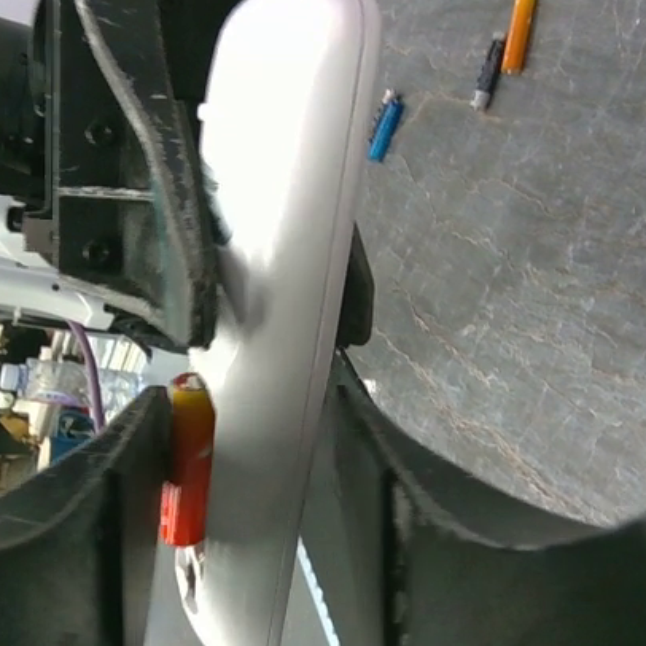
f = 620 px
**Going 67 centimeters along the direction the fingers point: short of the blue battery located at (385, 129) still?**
no

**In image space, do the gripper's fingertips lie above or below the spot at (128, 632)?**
above

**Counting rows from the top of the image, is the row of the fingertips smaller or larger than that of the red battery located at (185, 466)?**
smaller

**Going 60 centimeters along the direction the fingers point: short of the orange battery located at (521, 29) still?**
no

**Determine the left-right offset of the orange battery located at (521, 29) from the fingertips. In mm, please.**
right: 148 millimeters

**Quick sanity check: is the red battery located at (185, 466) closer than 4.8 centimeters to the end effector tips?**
yes

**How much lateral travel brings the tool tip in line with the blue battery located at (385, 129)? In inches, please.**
right: 3.7 inches

